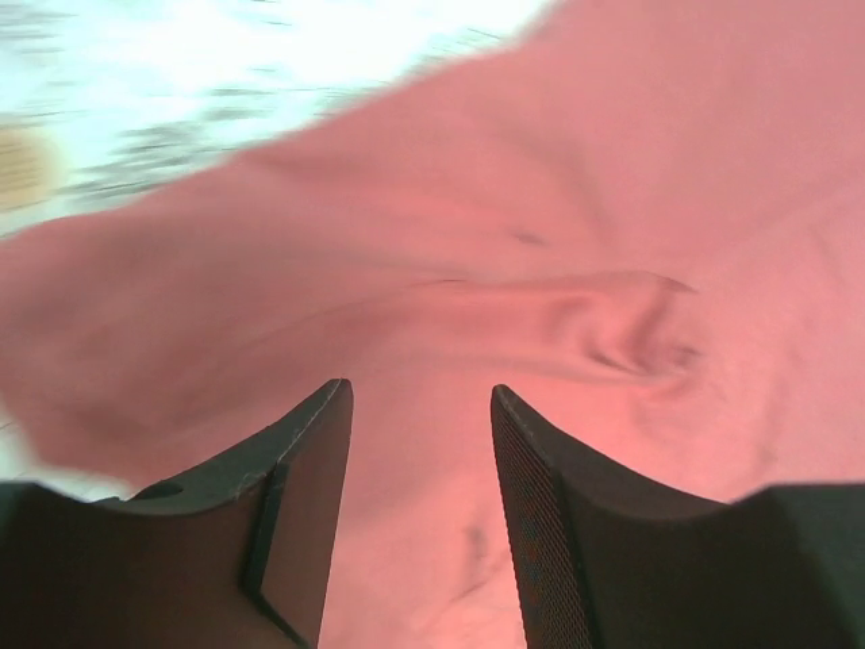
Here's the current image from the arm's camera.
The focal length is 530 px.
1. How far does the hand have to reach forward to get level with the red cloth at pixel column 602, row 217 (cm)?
Around 8.7 centimeters to go.
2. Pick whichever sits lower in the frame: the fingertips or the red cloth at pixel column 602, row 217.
The fingertips are lower in the frame.
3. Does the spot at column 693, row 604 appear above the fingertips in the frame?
No.
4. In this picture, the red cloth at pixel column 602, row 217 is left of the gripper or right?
Right, no doubt.
